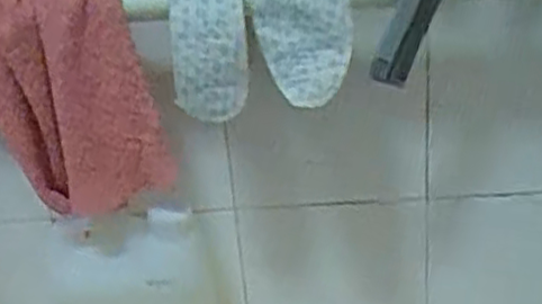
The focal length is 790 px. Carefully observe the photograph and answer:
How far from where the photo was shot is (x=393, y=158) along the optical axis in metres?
0.791

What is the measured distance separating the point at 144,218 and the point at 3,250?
0.184 meters

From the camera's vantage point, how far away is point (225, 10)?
2.214 ft

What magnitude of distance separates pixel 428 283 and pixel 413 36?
14.68 inches

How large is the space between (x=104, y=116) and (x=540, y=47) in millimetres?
417

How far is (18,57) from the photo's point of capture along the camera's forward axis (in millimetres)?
695

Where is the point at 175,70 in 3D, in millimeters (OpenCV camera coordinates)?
(-83, -71, 683)

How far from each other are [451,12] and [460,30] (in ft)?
0.147

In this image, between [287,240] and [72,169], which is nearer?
[72,169]

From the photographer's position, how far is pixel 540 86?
2.684ft

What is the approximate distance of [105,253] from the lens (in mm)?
799

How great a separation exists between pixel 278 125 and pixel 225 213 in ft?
0.393

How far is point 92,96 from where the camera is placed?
2.319 feet

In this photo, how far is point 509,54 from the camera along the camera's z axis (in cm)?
78.5

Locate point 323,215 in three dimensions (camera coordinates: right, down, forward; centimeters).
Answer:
(5.6, 6.8, 84.6)

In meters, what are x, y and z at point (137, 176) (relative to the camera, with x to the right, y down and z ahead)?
(-0.127, 0.023, 0.748)

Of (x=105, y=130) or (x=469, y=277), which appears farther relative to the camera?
(x=469, y=277)

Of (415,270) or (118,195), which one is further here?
(415,270)

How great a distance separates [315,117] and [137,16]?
0.197 metres

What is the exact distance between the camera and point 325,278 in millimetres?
879

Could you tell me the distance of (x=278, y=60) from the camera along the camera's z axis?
0.666m
